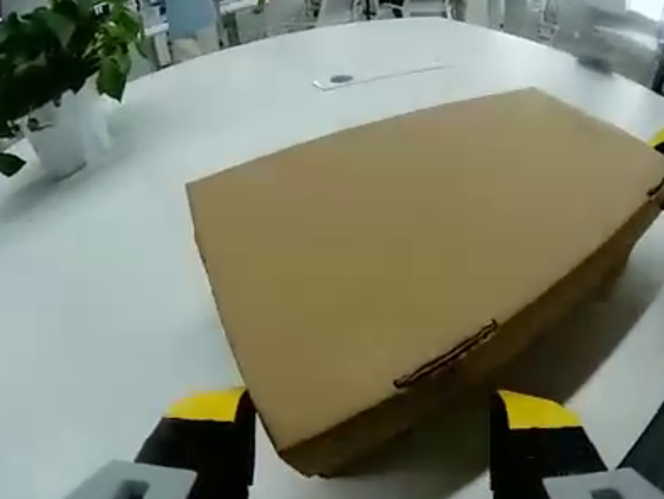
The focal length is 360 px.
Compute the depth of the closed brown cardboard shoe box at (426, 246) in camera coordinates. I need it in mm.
130
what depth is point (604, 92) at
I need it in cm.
49.5
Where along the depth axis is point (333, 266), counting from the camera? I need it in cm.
12.8
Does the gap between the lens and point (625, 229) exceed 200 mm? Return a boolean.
false
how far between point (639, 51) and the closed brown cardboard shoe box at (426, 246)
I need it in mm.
2298
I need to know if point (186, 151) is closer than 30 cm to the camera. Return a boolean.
false
